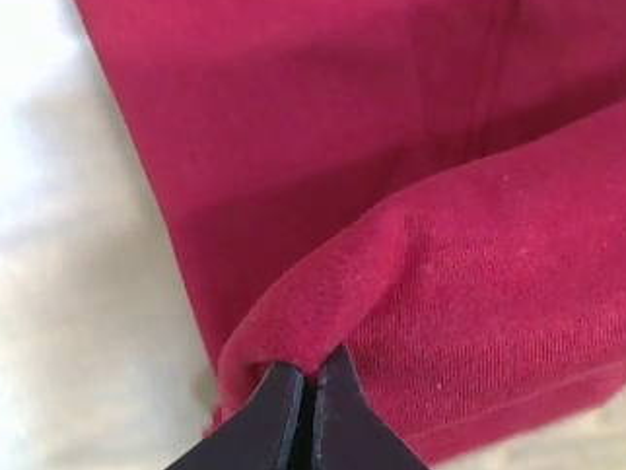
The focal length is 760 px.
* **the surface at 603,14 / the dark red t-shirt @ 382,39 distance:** 92 millimetres.
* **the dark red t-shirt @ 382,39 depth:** 265 millimetres.
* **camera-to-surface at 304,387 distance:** 118 millimetres.
